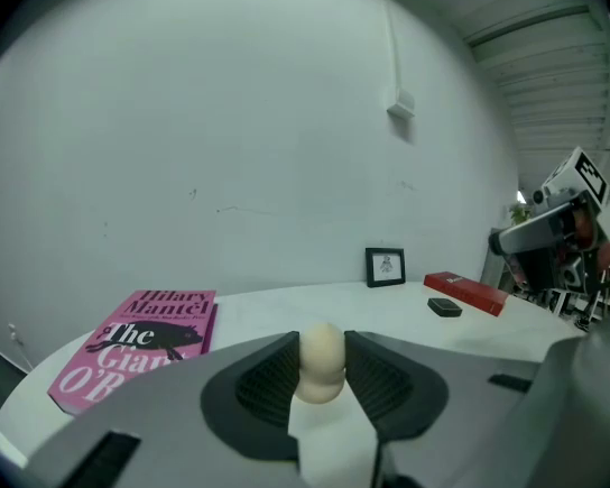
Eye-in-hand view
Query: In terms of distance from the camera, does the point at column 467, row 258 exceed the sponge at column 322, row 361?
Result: Yes
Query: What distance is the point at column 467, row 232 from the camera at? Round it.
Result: 64 centimetres
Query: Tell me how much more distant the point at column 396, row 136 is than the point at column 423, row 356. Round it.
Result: 38 centimetres
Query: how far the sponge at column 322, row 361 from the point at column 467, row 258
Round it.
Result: 103 centimetres
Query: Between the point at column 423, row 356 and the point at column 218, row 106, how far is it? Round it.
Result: 51 centimetres
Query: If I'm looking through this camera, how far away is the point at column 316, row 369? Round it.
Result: 10 centimetres
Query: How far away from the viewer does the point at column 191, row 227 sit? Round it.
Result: 34 centimetres
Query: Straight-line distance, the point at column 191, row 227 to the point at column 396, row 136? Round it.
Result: 62 centimetres
